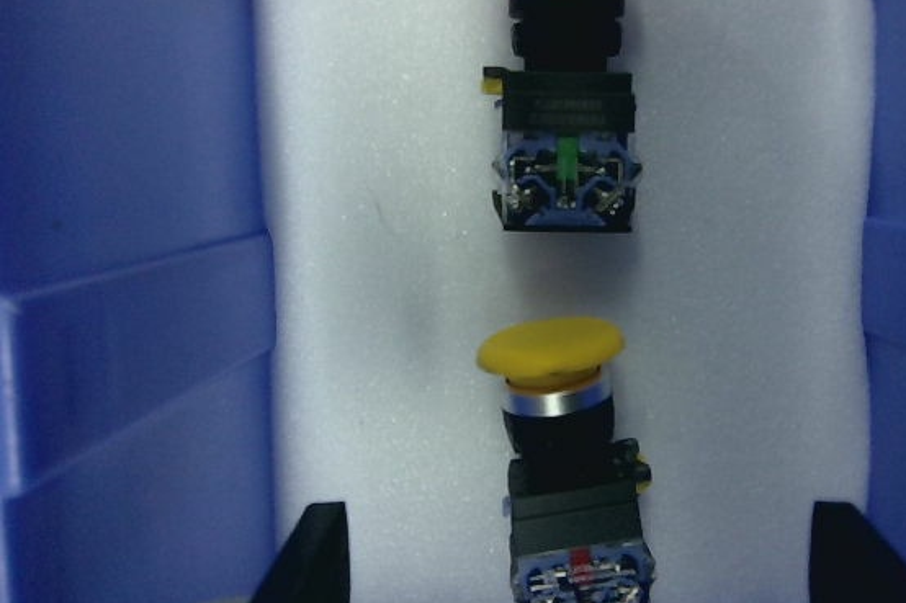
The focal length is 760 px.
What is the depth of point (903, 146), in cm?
19.6
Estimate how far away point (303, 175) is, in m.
0.21
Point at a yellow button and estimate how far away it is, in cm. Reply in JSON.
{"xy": [543, 355], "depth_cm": 19.4}
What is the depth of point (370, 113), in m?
0.21
